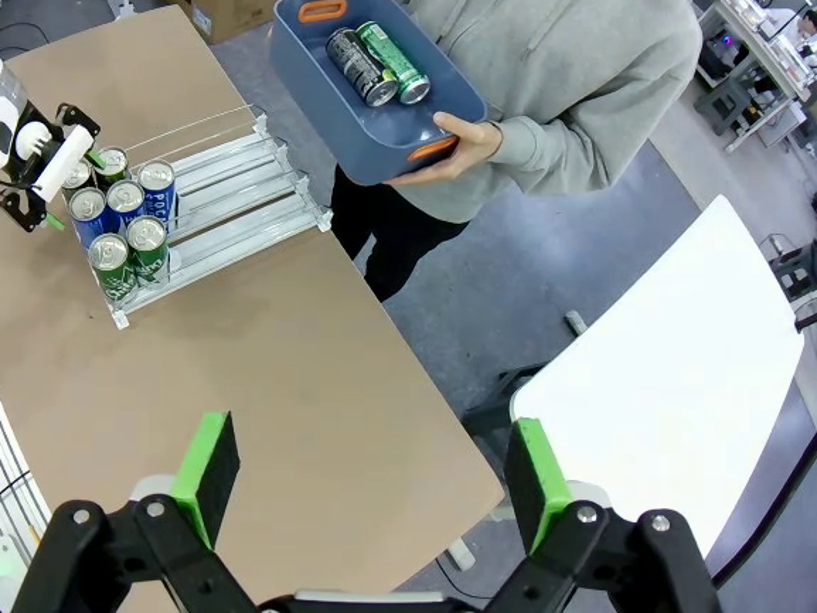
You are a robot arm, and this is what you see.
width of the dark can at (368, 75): 5.1 centimeters
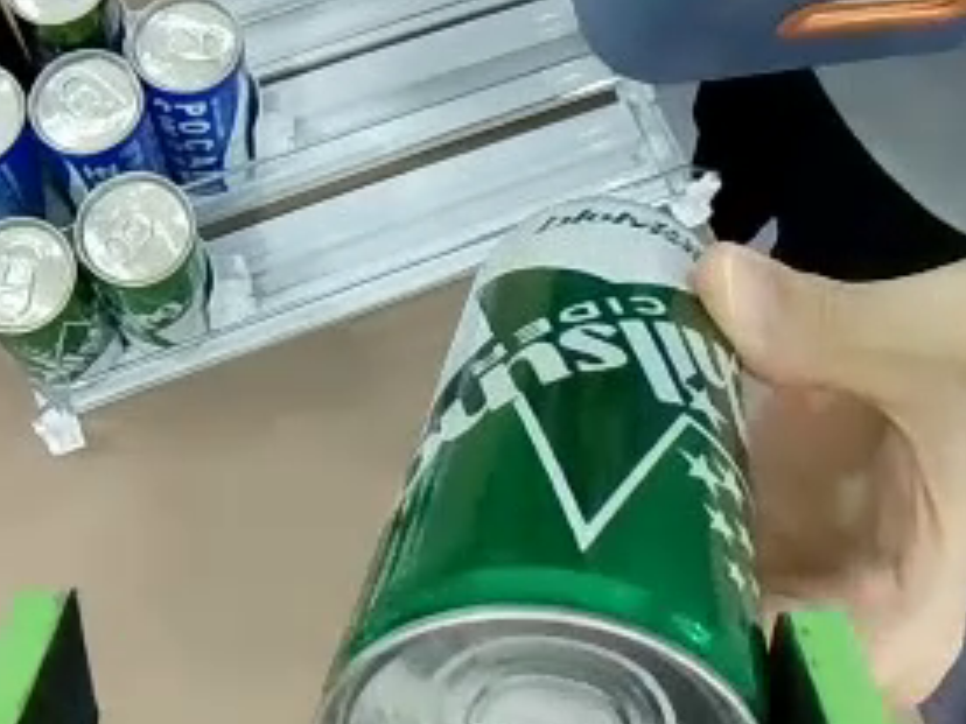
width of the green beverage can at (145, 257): 4.7 centimeters
